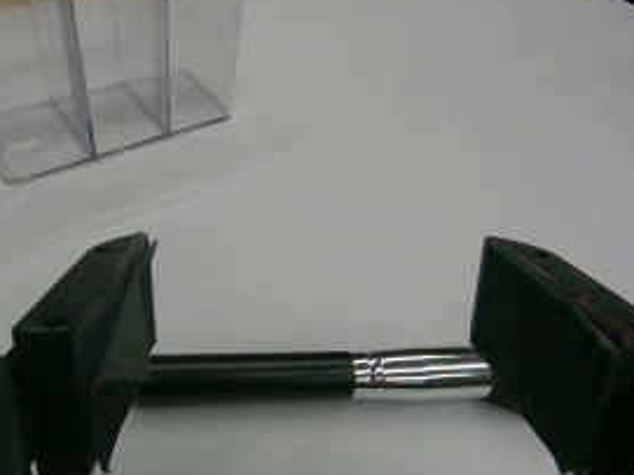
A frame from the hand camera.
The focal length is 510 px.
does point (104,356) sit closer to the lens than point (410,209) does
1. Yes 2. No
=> 1.
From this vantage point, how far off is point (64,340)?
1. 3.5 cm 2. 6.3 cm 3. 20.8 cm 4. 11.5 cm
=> 2.
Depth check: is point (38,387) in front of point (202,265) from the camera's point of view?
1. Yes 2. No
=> 1.
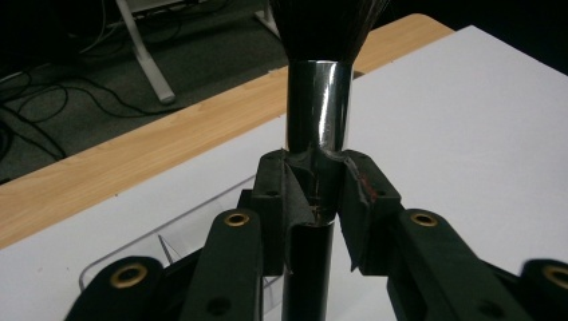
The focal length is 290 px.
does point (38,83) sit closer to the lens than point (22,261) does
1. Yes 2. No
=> 2.
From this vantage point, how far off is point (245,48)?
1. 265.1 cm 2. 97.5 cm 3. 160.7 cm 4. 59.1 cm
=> 3.
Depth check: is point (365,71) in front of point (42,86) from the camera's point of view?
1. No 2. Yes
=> 2.
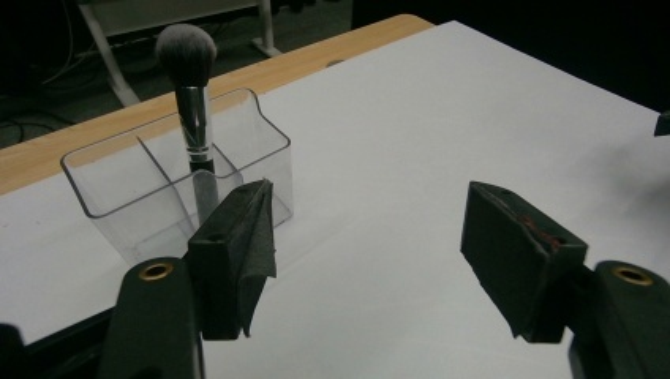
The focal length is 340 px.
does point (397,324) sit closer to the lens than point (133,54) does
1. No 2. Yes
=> 2.
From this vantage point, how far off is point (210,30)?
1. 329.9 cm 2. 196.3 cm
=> 2.
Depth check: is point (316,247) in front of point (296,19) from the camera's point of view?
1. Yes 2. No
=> 1.
